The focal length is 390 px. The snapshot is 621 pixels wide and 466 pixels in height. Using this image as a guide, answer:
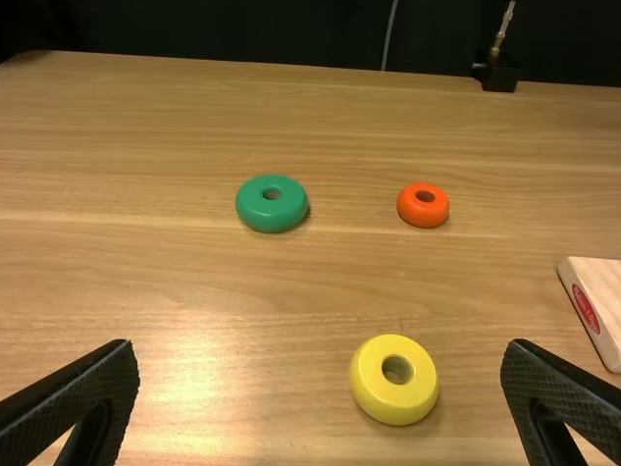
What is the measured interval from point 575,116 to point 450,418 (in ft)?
1.56

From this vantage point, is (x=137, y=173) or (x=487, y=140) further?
(x=487, y=140)

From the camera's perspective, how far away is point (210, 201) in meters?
0.33

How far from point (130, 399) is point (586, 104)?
655 millimetres

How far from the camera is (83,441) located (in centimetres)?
6.5

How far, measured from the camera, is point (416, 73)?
24.06 inches

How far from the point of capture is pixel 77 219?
0.998ft

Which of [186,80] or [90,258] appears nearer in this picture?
[90,258]

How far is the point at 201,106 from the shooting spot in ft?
1.49

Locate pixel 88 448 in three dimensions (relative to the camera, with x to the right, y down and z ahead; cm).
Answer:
(-3.8, 3.7, 6.6)

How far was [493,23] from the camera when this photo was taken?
543 mm

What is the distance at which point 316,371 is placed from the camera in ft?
0.73

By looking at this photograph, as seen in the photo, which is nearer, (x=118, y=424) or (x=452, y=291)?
(x=118, y=424)

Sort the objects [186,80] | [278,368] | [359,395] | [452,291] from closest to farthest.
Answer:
[359,395]
[278,368]
[452,291]
[186,80]

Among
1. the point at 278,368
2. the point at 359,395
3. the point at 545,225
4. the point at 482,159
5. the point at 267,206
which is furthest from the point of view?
the point at 482,159

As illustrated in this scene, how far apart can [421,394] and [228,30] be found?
1.833ft

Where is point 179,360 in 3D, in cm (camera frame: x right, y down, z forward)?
(-7.7, 7.4, 22.3)

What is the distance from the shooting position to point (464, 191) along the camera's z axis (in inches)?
14.19

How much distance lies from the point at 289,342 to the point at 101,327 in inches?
4.60

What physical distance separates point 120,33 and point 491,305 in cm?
62.3

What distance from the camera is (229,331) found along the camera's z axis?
0.24 metres

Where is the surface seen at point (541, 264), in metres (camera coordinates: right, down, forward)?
(0.180, 0.025, 0.297)

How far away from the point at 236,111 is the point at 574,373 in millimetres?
440
